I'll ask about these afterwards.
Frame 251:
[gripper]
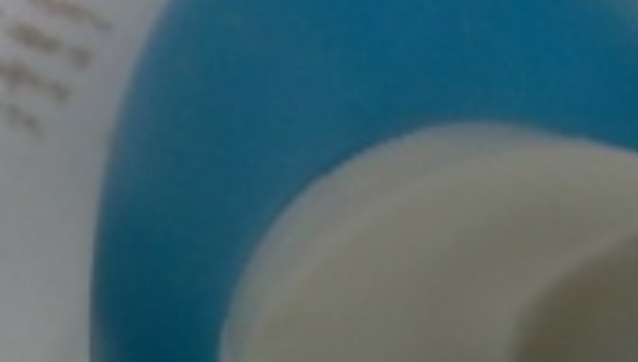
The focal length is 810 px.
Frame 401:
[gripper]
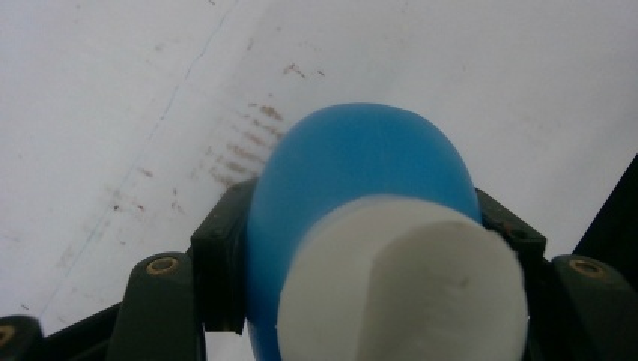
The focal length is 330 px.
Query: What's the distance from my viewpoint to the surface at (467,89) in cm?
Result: ~22.8 centimeters.
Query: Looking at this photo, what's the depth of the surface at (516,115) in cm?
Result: ~23.0 centimeters.
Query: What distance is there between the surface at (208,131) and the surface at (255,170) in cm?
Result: ~4.2 centimeters.
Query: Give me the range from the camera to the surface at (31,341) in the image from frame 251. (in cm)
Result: ~22.9 centimeters.
